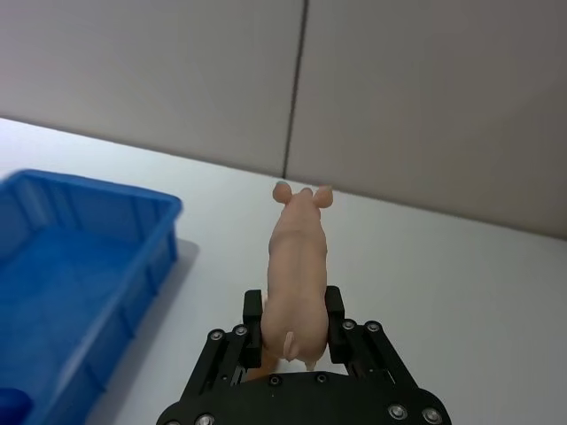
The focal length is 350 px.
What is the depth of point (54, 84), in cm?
52.0
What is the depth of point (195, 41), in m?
0.43
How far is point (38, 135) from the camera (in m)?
0.54
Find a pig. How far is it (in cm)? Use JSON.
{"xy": [294, 323], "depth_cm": 14.8}
